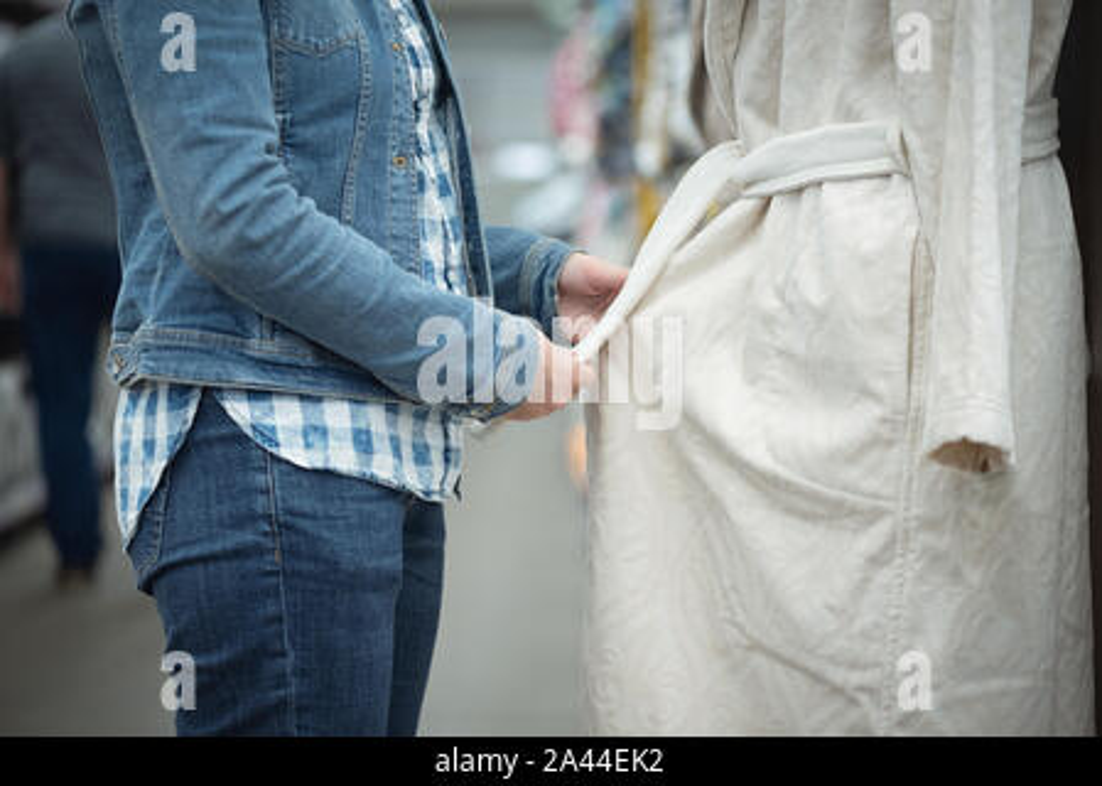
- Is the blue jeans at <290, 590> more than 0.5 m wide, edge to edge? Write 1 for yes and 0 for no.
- 0
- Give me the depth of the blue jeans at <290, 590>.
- 1.51 m.
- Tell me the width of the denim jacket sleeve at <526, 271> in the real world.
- 0.14 m.
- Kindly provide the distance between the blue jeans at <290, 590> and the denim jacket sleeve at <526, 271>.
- 0.53 m.
